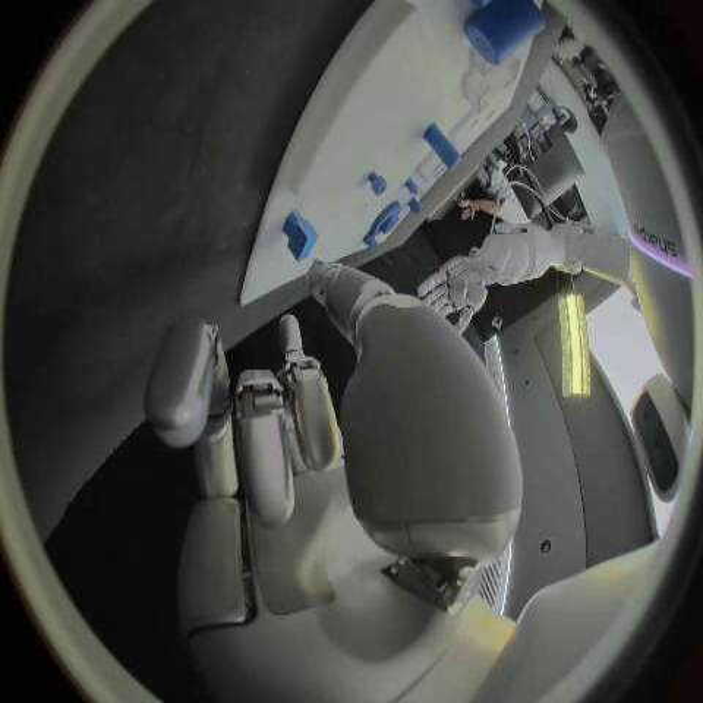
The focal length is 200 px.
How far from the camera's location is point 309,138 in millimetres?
79

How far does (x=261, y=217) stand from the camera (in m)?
0.118

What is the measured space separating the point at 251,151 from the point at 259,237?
0.185 feet

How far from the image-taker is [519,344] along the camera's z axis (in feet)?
6.795

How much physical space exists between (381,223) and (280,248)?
18.9 cm

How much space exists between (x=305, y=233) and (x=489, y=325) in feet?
11.237

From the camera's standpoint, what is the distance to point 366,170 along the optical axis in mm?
134

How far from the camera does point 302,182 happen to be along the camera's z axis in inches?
3.75

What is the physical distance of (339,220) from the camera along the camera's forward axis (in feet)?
0.628

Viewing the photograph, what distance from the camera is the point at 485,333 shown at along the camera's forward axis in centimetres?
270.0

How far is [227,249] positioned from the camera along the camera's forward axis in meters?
0.116

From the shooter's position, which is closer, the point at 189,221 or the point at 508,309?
the point at 189,221

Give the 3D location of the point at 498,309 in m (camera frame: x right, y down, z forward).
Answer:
(2.380, -0.510, 2.506)

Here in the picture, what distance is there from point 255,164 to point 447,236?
2885 mm

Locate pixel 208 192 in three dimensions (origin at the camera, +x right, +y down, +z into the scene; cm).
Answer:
(-6.8, -6.3, 7.3)

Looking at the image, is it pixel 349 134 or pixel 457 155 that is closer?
pixel 349 134

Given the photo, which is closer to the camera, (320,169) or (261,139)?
(261,139)

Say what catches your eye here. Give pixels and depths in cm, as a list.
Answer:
- small blue block (299,233): 12.9 cm
